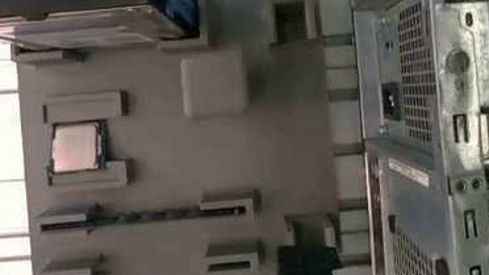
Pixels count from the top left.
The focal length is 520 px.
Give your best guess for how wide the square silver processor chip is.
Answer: 1.3 inches
